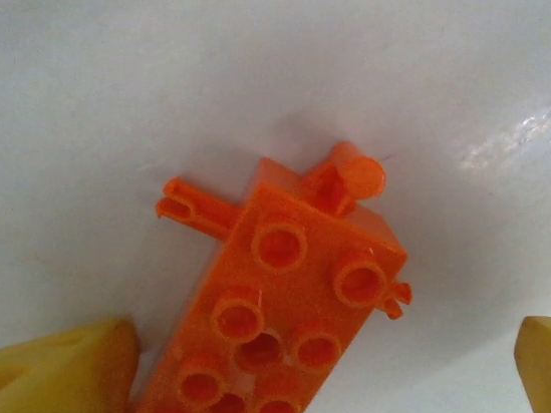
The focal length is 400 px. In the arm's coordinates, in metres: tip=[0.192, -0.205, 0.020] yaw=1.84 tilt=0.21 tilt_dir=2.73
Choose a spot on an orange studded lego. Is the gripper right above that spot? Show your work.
Orange studded lego: at (288, 293)
Going straight down, the gripper lands at: (325, 338)
Offset right in the image ≈ -0.009 m
Offset up in the image ≈ 0.021 m
Image right, in the arm's axes = (cos(yaw), sin(yaw)) = (cos(1.84), sin(1.84)) = (-0.266, 0.964)
Image up, in the arm's axes = (-sin(yaw), cos(yaw)) = (-0.964, -0.266)
Move = offset right × image right + offset up × image up = -0.009 × (-0.266, 0.964) + 0.021 × (-0.964, -0.266) = (-0.018, -0.014) m
New position = tip + move = (0.192, -0.205) + (-0.018, -0.014) = (0.174, -0.219) m
Distance to move = √((-0.018)² + (-0.014)²) = 0.023 m
Lined up (within 0.02 m)? 0.023 ≥ 0.02, so no
